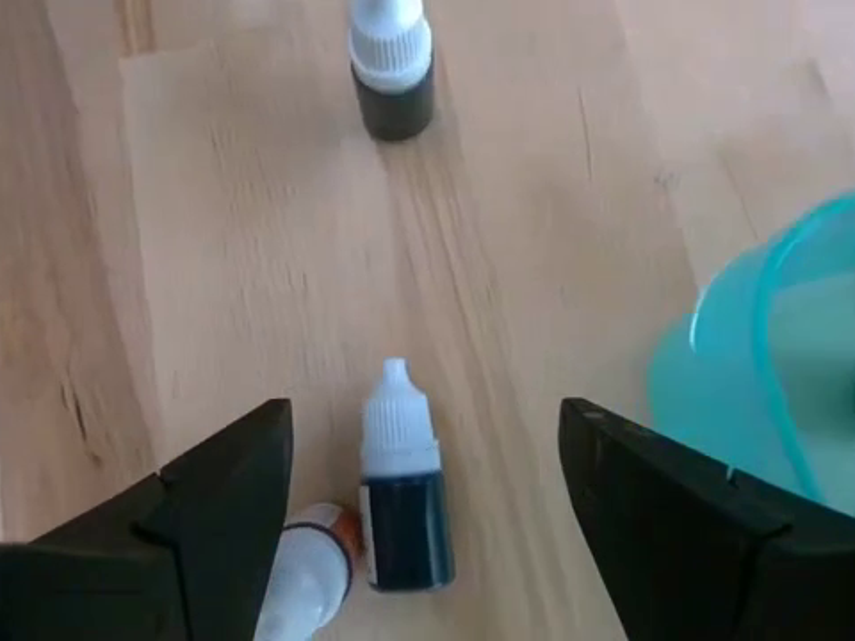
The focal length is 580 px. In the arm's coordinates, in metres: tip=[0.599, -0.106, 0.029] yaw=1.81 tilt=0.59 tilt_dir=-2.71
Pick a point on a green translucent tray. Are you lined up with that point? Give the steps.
Green translucent tray: pixel (797, 339)
Going straight down, the gripper lands at: (432, 423)
Gap right in the image ~ 0.083 m
Gap up in the image ~ 0.019 m
Image right, in the arm's axes = (cos(yaw), sin(yaw)) = (cos(1.81), sin(1.81)) = (-0.237, 0.972)
Image up, in the arm's axes = (-sin(yaw), cos(yaw)) = (-0.972, -0.237)
Move = gap right * image right + gap up * image up = 0.083 * (-0.237, 0.972) + 0.019 * (-0.972, -0.237) = (-0.038, 0.076) m
New position = tip + move = (0.599, -0.106) + (-0.038, 0.076) = (0.561, -0.030) m
Distance to move = sqrt((-0.038)**2 + 0.076**2) = 0.085 m
Lined up (within 0.02 m)? 0.085 >= 0.02, so no
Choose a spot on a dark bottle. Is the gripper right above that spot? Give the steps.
Dark bottle: pixel (405, 494)
Going straight down, the gripper lands at: (432, 423)
Gap right in the image ~ -0.005 m
Gap up in the image ~ -0.014 m
Image right, in the arm's axes = (cos(yaw), sin(yaw)) = (cos(1.81), sin(1.81)) = (-0.237, 0.972)
Image up, in the arm's axes = (-sin(yaw), cos(yaw)) = (-0.972, -0.237)
Move = gap right * image right + gap up * image up = -0.005 * (-0.237, 0.972) + (-0.014) * (-0.972, -0.237) = (0.015, -0.002) m
New position = tip + move = (0.599, -0.106) + (0.015, -0.002) = (0.614, -0.108) m
Distance to move = sqrt(0.015**2 + (-0.002)**2) = 0.015 m
Lined up (within 0.02 m)? 0.015 < 0.02, so yes
